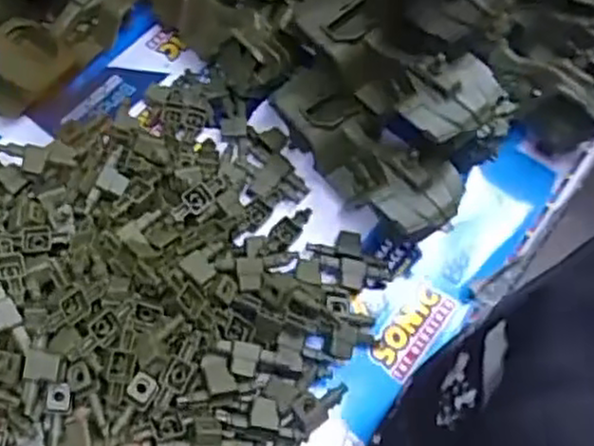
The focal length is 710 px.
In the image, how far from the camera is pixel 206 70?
26.84 inches

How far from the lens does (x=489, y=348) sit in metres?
0.337

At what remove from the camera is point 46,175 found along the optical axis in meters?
0.577

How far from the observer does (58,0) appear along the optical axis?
626mm

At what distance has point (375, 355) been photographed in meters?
0.606

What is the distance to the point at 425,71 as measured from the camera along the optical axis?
22.21 inches

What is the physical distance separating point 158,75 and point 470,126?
0.956 feet

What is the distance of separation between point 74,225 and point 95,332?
10.2cm

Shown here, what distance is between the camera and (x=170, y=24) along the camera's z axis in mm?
682

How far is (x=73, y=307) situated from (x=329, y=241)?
22.7 cm

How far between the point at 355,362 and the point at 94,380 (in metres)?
0.210

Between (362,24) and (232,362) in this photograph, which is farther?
(362,24)

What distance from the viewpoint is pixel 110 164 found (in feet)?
1.876

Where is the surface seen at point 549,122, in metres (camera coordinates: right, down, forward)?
(0.207, -0.088, 0.665)

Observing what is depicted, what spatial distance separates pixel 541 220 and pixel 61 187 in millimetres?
416

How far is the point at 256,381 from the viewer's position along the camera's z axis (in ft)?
1.802

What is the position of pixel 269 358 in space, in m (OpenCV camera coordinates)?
(-0.024, 0.101, 0.558)

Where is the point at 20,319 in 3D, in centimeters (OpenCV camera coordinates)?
(-19.4, 6.9, 48.1)

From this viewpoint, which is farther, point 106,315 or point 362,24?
point 362,24

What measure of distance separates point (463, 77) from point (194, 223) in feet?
0.774
